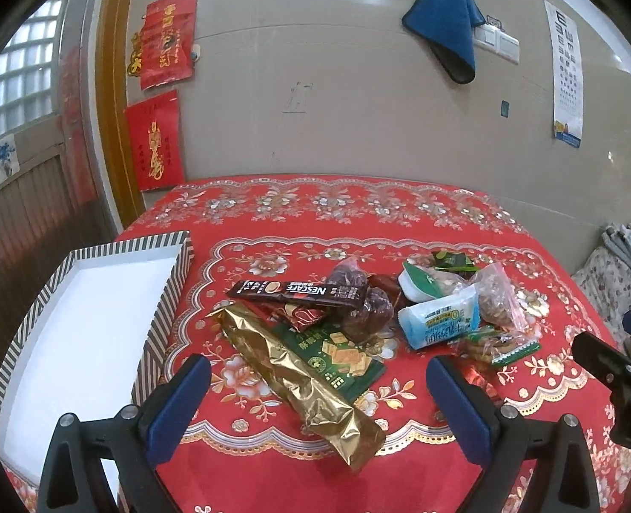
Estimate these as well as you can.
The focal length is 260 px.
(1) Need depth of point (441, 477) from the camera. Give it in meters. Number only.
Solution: 0.116
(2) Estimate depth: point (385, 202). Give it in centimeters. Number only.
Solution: 49.1
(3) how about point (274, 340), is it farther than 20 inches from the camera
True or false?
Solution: False.
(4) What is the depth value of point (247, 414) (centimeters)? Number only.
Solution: 16.1
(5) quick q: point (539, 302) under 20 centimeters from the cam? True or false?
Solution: False.
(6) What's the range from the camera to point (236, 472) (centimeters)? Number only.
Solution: 12.2
